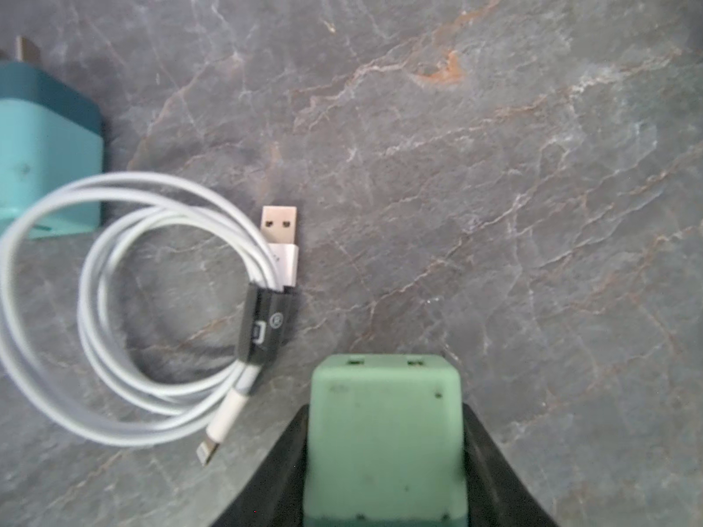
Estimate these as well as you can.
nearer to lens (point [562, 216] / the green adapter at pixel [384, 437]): The green adapter at pixel [384, 437]
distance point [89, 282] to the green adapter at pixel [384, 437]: 10cm
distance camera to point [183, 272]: 11cm
